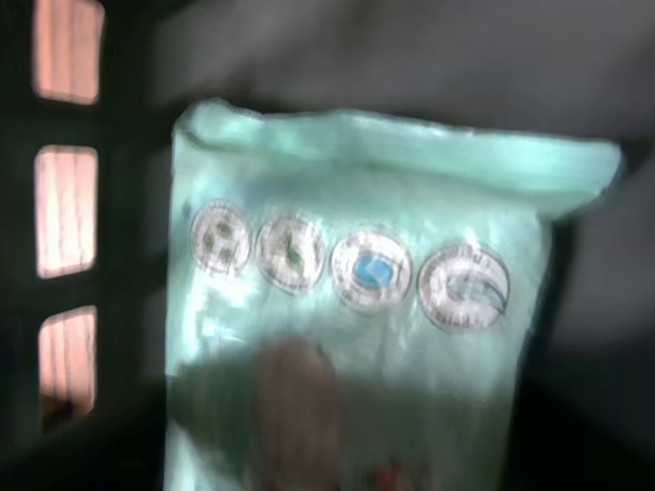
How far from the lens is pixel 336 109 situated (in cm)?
9.7

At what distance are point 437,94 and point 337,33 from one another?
0.025 metres

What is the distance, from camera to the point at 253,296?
0.086 meters

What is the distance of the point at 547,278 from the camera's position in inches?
3.54

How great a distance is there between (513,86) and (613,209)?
31 mm

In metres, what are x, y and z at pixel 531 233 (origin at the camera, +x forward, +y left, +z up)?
(0.078, -0.037, 0.002)

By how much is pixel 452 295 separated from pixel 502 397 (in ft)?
0.069

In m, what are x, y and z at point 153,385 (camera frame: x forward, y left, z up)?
(0.088, 0.034, -0.028)

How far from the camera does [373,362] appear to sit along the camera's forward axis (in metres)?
0.080

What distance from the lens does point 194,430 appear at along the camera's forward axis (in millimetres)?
87

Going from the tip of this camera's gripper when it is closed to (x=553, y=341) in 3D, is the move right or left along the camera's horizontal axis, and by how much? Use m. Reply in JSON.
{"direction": "right", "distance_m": 0.046}

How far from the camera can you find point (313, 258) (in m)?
0.082

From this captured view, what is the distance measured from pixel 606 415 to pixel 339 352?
6.1 centimetres

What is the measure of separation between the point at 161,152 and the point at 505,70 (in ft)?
0.263

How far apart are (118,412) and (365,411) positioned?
43 mm

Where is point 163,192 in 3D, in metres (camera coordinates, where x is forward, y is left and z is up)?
(0.110, 0.040, 0.013)

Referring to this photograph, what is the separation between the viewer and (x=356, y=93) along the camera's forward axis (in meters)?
0.096

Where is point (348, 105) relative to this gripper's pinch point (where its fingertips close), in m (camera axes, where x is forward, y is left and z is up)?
(0.001, -0.002, 0.064)

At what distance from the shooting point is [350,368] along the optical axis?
81 millimetres

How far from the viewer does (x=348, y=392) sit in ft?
0.265

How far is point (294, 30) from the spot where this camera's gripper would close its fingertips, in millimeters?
82
